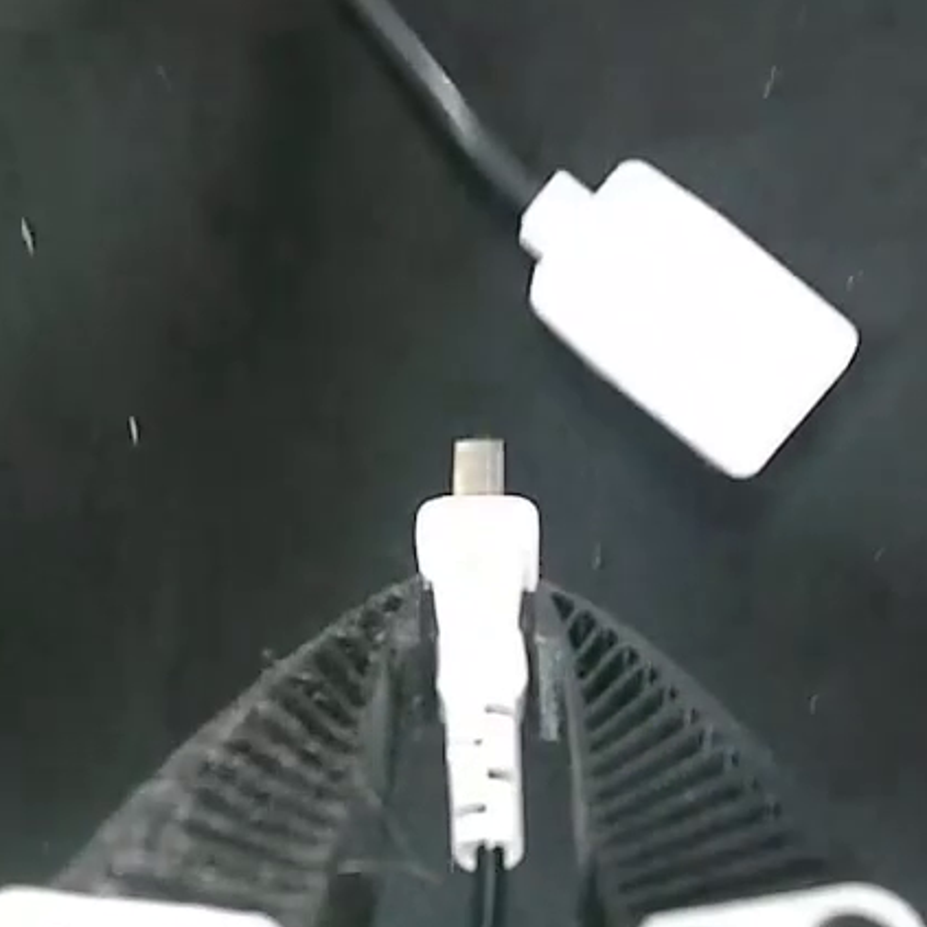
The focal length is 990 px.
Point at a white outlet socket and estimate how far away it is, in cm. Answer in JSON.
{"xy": [691, 342], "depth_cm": 15.8}
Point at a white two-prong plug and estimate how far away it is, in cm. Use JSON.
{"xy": [481, 540], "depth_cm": 12.6}
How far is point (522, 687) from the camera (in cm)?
12.2
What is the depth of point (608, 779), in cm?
9.4
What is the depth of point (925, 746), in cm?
18.5
